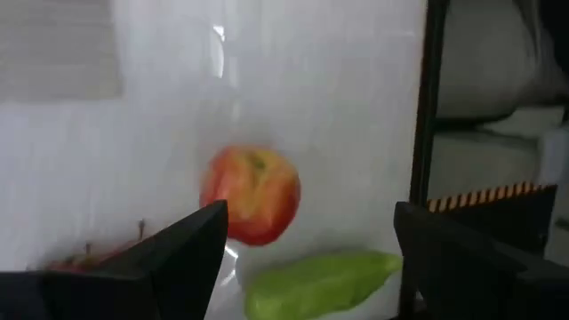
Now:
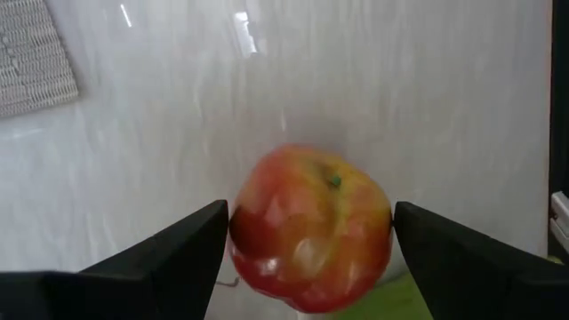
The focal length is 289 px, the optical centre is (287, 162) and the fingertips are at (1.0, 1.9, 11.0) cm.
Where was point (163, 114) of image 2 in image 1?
[166, 110]
